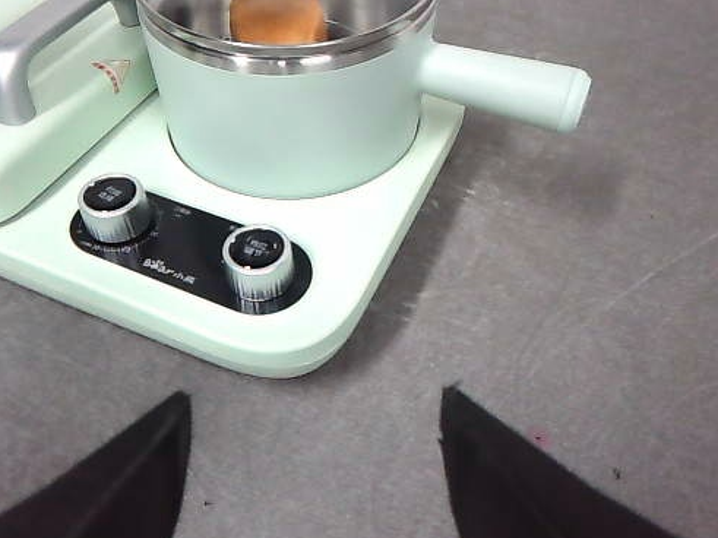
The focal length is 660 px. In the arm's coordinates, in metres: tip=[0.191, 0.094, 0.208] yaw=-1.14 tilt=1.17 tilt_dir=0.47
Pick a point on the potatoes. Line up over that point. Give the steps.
Potatoes: pixel (278, 12)
Going straight down, the gripper lands: below the picture
Offset right in the picture ≈ -0.023 m
Offset up in the picture ≈ 0.257 m
Picture right, in the arm's axes = (cos(yaw), sin(yaw)) = (cos(-1.14), sin(-1.14)) = (0.418, -0.909)
Picture up, in the arm's axes = (-sin(yaw), cos(yaw)) = (0.909, 0.418)
Move = offset right × picture right + offset up × picture up = -0.023 × (0.418, -0.909) + 0.257 × (0.909, 0.418) = (0.224, 0.128) m
New position = tip + move = (0.191, 0.094) + (0.224, 0.128) = (0.415, 0.222) m
Length of the move = √(0.224² + 0.128²) = 0.258 m
Already lined up (within 0.02 m)? 0.258 ≥ 0.02, so no
